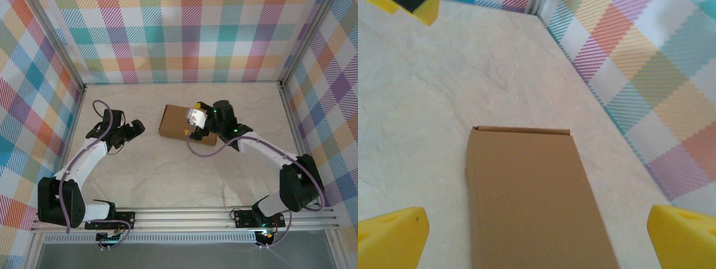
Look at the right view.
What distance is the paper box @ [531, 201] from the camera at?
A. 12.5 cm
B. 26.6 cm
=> B. 26.6 cm
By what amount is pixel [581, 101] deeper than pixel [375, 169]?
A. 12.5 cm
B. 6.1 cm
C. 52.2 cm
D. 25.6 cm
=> D. 25.6 cm
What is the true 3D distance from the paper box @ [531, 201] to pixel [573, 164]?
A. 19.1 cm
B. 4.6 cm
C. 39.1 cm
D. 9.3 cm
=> D. 9.3 cm
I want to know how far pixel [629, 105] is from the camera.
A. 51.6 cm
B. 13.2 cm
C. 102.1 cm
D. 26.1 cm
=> A. 51.6 cm
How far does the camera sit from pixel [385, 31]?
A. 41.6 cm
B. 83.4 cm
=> A. 41.6 cm
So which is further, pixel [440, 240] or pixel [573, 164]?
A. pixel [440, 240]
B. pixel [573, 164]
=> B. pixel [573, 164]
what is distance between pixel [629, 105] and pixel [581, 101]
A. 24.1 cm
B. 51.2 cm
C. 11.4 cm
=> C. 11.4 cm
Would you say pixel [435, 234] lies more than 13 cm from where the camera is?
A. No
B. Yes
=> B. Yes
